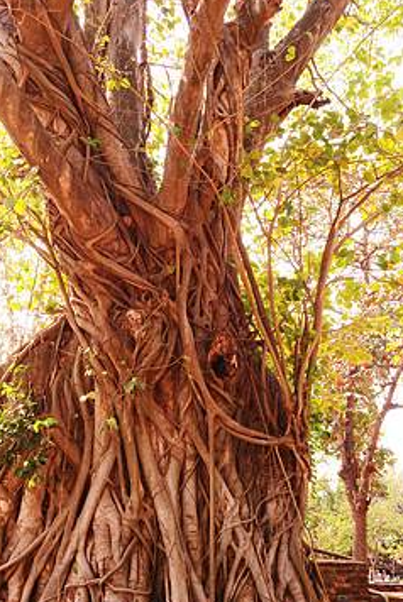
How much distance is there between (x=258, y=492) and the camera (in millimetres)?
4737

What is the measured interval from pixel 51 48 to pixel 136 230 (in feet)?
3.70

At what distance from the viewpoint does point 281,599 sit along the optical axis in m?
4.41

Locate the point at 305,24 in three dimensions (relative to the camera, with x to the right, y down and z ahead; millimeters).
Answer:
(636, -1701, 4777)

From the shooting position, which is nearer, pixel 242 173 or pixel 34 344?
pixel 242 173

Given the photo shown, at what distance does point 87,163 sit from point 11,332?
12.3 feet

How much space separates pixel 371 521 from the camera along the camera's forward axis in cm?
1916

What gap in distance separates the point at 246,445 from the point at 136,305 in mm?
1147

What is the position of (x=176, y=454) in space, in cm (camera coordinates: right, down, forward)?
(-15, 93, 460)

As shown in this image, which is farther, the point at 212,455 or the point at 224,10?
the point at 212,455

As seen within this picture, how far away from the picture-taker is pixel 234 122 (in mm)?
4454

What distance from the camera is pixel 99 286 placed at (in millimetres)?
4526

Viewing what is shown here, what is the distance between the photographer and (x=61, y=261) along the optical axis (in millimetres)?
4517

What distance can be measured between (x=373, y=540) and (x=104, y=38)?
1795cm

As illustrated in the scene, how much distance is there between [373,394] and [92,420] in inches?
199

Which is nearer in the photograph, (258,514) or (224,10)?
(224,10)

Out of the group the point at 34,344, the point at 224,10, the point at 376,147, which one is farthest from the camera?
the point at 34,344

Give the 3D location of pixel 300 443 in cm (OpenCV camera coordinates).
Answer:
(61, 89, 475)

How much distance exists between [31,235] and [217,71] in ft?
4.96

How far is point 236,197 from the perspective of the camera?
4570mm

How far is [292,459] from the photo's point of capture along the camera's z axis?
485 centimetres

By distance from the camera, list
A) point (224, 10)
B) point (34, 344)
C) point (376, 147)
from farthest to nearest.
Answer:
1. point (34, 344)
2. point (376, 147)
3. point (224, 10)

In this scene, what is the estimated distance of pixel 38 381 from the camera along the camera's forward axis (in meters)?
5.05
